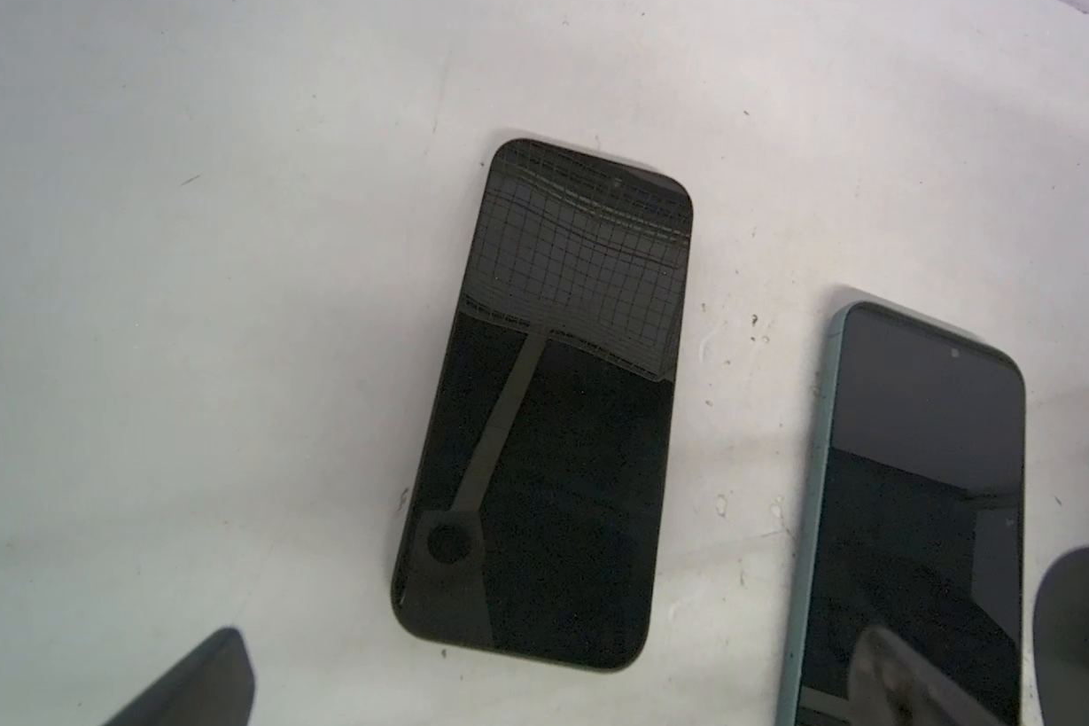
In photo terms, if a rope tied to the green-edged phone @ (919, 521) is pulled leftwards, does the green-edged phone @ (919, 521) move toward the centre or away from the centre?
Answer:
Toward the centre
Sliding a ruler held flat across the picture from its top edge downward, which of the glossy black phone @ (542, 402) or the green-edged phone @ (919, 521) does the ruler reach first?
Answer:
The glossy black phone
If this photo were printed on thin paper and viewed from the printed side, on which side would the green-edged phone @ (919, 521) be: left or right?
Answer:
Right
